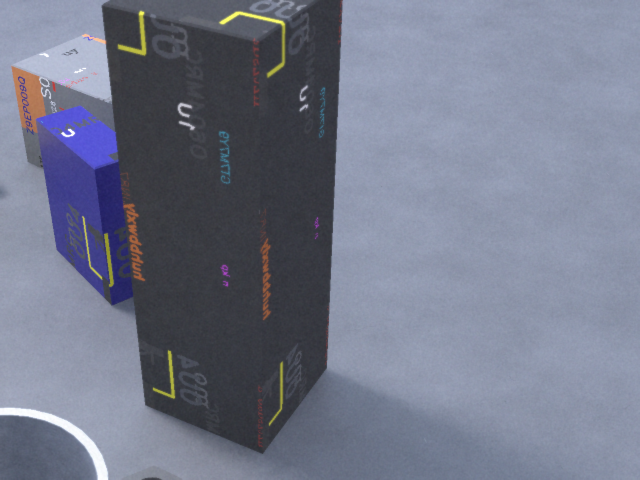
Operator: Which is more close to camera, the point at (383, 78) or the box @ (228, 201)?
Robot: box @ (228, 201)
Operator: Is the point at (63, 62) farther from the camera than the point at (160, 403)? True or false?
Robot: True
Operator: How far away does the point at (121, 90) sit from the point where this was shot? Answer in mm.
Robot: 354
Operator: For this photo, is the point at (148, 418) or the point at (183, 190) closer to the camera?
Robot: point at (183, 190)
Operator: Along the viewing direction, how far away is the point at (274, 41)? Answer in mm.
Robot: 324
Operator: Estimate how far the point at (274, 41) lies from the box @ (228, 201) in the physical scene. Answer in mm.
Robot: 66
